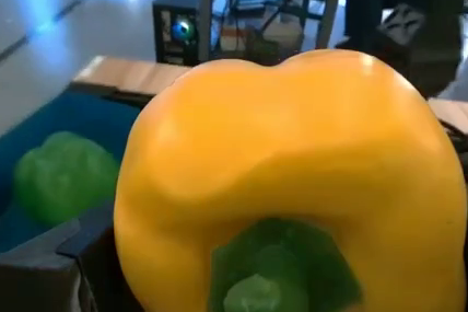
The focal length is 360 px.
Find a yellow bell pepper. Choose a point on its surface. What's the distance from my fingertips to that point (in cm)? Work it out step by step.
Where the fingertips would meet: pixel (281, 191), depth ≈ 11.0 cm
Yellow bell pepper: pixel (289, 187), depth ≈ 6.3 cm
Ahead = object depth - fingertip depth = 6.3 - 11.0 = -4.7 cm
Right of the fingertips ≈ -0.3 cm
Down from the fingertips ≈ -0.9 cm
Total distance = √(ahead² + right² + down²) = √((-4.7)² + (-0.3)² + (-0.9)²) = 4.8 cm
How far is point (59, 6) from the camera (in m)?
2.918
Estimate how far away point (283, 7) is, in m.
2.622
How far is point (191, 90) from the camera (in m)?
0.074
